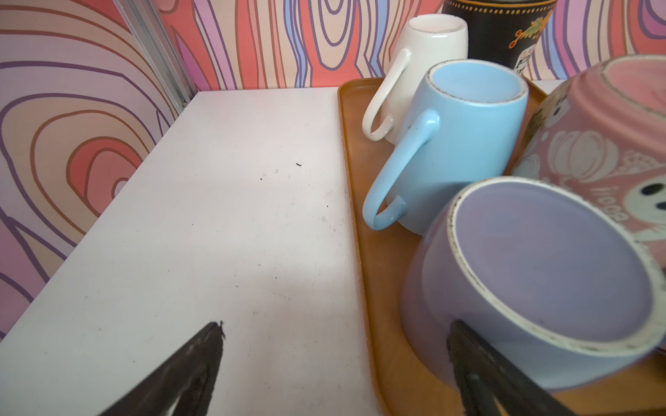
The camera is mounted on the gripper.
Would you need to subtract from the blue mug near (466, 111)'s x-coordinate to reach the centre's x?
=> yes
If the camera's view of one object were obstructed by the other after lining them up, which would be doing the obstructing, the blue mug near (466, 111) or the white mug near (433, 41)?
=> the blue mug
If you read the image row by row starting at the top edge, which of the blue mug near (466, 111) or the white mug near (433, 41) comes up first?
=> the white mug
